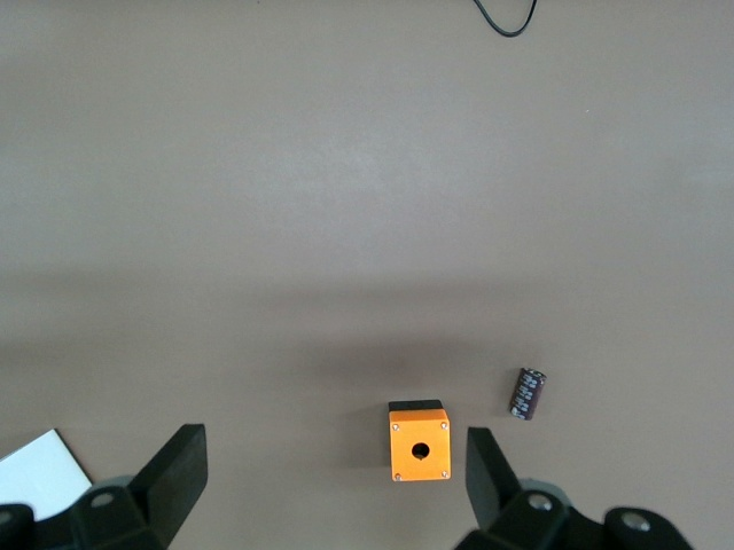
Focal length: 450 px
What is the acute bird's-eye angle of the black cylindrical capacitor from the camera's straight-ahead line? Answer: Approx. 14°.
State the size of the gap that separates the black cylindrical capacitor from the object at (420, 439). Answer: Approx. 90 millimeters.
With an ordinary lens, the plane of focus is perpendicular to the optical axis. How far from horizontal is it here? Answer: Approx. 7°.
